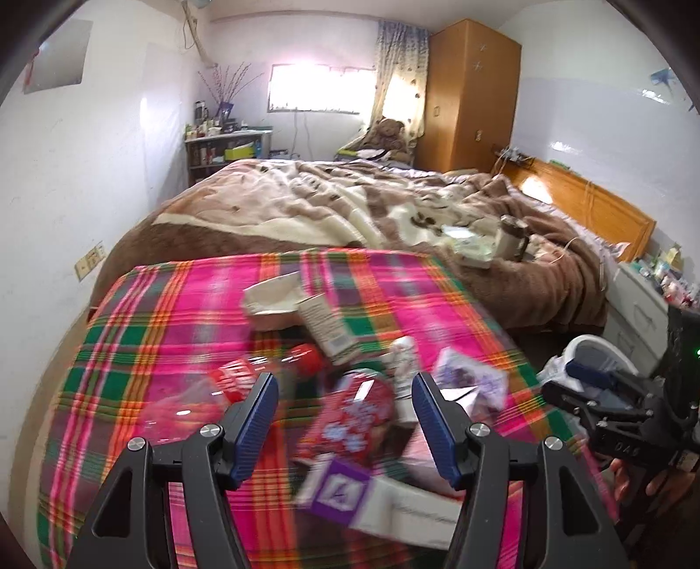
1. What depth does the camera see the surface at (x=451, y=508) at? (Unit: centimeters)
~12.9 cm
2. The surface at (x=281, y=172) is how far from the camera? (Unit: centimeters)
~119.9 cm
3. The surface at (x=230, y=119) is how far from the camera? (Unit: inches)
~74.4 in
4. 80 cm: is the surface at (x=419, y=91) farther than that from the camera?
yes
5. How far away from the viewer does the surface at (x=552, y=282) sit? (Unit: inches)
~25.5 in
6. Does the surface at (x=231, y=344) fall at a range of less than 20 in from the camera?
yes
